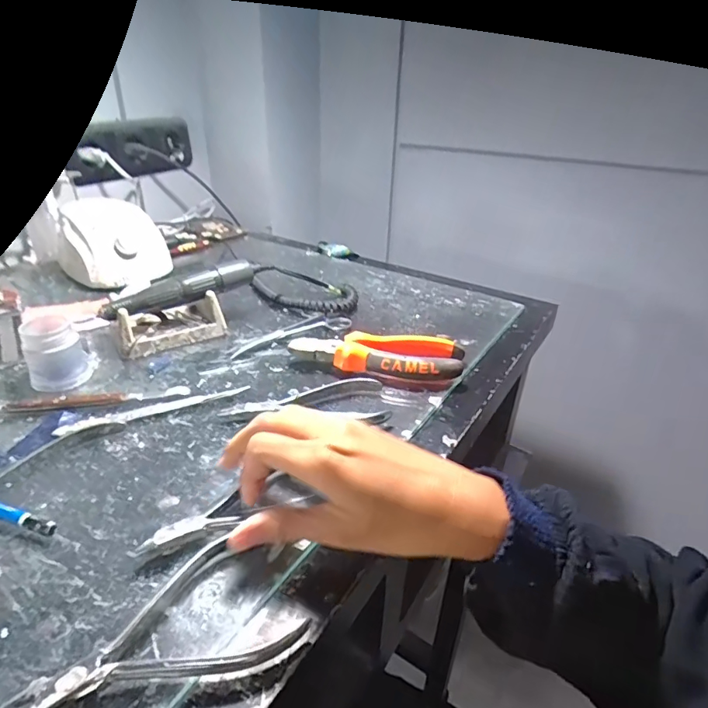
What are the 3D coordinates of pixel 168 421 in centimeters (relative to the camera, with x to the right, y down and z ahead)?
(-13.9, 5.0, 35.7)

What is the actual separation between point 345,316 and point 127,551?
30.8 cm

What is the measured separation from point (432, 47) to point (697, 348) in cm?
57.6

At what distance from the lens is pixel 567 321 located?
2.574 ft

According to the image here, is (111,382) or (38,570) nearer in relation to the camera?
(38,570)

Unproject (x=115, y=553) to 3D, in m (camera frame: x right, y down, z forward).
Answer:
(-0.130, 0.109, 0.260)

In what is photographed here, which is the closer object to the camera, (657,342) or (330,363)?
(330,363)

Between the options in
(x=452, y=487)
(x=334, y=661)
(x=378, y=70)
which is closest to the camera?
(x=452, y=487)

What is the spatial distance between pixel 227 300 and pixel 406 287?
0.219 metres

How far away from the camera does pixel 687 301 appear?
27.32 inches

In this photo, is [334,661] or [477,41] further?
[477,41]

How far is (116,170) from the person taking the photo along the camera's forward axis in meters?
0.678

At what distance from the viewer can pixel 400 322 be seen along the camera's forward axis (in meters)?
0.515

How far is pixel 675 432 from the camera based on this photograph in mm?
757

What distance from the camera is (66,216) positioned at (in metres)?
0.561

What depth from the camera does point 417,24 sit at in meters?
0.670

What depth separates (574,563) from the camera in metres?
0.254

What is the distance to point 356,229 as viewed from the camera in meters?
0.983

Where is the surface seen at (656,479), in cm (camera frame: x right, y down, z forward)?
(49.7, 20.6, 78.2)

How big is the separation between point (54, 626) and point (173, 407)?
16.8 cm

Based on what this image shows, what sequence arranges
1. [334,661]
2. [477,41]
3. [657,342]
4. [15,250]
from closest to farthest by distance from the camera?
[334,661], [477,41], [15,250], [657,342]

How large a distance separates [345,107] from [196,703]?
880mm

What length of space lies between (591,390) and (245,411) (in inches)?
26.69
